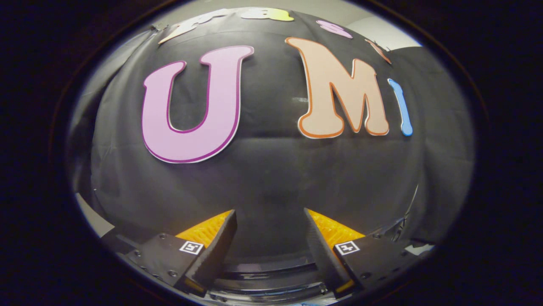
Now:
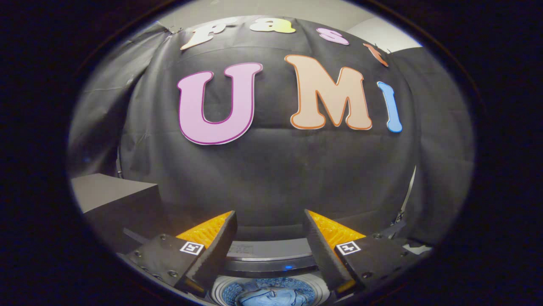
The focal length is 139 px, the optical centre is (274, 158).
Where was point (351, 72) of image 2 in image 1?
[363, 65]
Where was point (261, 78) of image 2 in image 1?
[252, 65]
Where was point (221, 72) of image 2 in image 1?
[196, 59]
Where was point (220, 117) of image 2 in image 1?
[191, 122]
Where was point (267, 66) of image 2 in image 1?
[261, 50]
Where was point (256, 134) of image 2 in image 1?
[246, 147]
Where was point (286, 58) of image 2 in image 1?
[287, 40]
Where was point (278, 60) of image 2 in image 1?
[274, 44]
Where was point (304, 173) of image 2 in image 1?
[314, 197]
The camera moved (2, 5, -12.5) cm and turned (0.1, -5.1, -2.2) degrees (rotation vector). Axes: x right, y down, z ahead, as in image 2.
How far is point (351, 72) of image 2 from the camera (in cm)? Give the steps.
In image 1: (363, 65)
Lens distortion: too large to triangulate
Estimated depth ≈ 35.4 cm
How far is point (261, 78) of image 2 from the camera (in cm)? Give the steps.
In image 1: (252, 65)
Lens distortion: too large to triangulate
Estimated depth ≈ 34.8 cm
